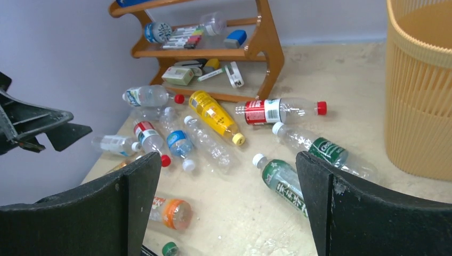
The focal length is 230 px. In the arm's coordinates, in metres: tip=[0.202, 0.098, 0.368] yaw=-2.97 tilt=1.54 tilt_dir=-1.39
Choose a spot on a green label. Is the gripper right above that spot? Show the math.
Green label: at (324, 149)
Going straight down, the gripper lands at: (314, 249)
Gap right in the picture ~ 0.062 m
Gap up in the picture ~ 0.162 m
Picture right, in the arm's axes = (cos(yaw), sin(yaw)) = (cos(-2.97), sin(-2.97)) = (-0.985, -0.171)
Picture up, in the arm's axes = (-sin(yaw), cos(yaw)) = (0.171, -0.985)
Move = gap right * picture right + gap up * picture up = 0.062 * (-0.985, -0.171) + 0.162 * (0.171, -0.985) = (-0.033, -0.170) m
Goal = tip + move = (0.202, 0.098) + (-0.033, -0.170) = (0.169, -0.072) m
Length of the move = sqrt((-0.033)**2 + (-0.170)**2) = 0.173 m
Lined up (within 0.02 m)? 0.173 >= 0.02, so no
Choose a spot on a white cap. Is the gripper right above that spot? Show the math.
White cap: at (259, 156)
Going straight down, the gripper lands at: (314, 249)
Gap right in the picture ~ -0.072 m
Gap up in the picture ~ 0.188 m
Picture right, in the arm's axes = (cos(yaw), sin(yaw)) = (cos(-2.97), sin(-2.97)) = (-0.985, -0.171)
Picture up, in the arm's axes = (-sin(yaw), cos(yaw)) = (0.171, -0.985)
Move = gap right * picture right + gap up * picture up = -0.072 * (-0.985, -0.171) + 0.188 * (0.171, -0.985) = (0.103, -0.173) m
Goal = tip + move = (0.202, 0.098) + (0.103, -0.173) = (0.305, -0.075) m
Length of the move = sqrt(0.103**2 + (-0.173)**2) = 0.201 m
Lined up (within 0.02 m)? 0.201 >= 0.02, so no
